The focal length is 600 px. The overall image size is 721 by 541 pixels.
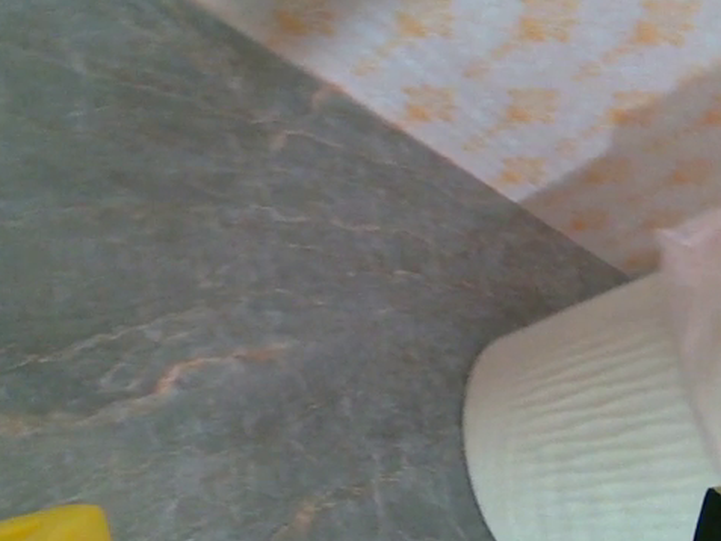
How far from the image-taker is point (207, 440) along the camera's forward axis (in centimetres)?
32.3

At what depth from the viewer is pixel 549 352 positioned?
1.438ft

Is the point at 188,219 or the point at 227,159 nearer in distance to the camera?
the point at 188,219

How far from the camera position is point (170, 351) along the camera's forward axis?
0.329 m

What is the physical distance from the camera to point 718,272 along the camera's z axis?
1.093 feet

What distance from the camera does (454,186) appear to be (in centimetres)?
59.3

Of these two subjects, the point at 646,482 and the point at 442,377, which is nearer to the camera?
the point at 646,482

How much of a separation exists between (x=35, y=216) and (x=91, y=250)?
3.0 cm

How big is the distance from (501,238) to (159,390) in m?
0.408

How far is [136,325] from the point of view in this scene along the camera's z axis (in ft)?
1.054

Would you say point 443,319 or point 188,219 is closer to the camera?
point 188,219

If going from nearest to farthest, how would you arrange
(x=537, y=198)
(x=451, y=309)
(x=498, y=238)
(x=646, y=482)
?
(x=646, y=482) < (x=451, y=309) < (x=498, y=238) < (x=537, y=198)

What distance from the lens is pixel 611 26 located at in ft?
1.526

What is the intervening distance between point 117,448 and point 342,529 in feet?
0.483

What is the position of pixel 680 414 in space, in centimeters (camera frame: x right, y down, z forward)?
(18.9, 8.5, 33.5)

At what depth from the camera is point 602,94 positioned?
0.528m

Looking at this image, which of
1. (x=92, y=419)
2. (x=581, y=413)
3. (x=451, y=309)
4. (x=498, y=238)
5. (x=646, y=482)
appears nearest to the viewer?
(x=92, y=419)

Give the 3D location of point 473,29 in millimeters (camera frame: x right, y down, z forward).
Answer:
(90, -189, 471)

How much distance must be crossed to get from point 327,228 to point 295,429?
154mm

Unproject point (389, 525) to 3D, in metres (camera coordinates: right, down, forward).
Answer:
(0.019, 0.169, 0.385)

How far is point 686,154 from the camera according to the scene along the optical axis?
1.975 feet

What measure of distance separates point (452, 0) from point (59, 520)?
44.8 cm

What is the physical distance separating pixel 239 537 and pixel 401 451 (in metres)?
0.139
